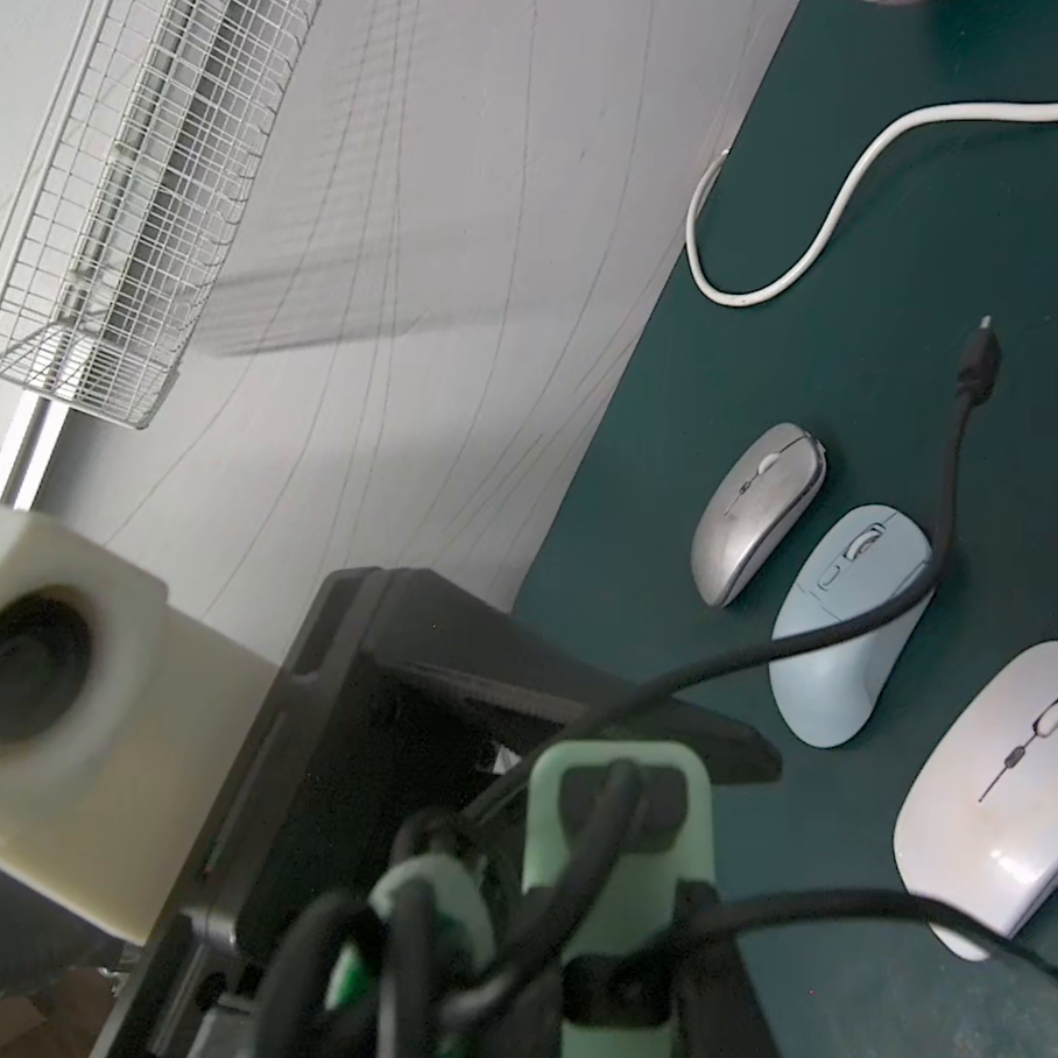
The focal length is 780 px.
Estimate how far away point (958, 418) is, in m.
0.360
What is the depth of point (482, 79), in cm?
62.7
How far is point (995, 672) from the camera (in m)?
0.320
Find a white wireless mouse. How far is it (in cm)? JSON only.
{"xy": [1042, 762], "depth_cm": 27.3}
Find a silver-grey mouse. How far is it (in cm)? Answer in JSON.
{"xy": [770, 486], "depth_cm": 44.3}
